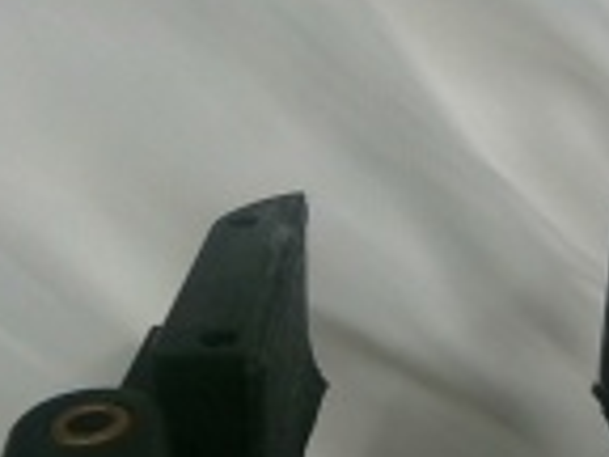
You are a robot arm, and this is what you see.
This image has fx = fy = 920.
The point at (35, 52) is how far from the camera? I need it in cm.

~24.6 cm

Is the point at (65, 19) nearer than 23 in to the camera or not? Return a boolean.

true

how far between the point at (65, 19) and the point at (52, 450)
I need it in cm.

~20.2 cm

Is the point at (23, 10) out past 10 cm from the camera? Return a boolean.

true

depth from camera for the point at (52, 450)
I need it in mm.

~71 mm

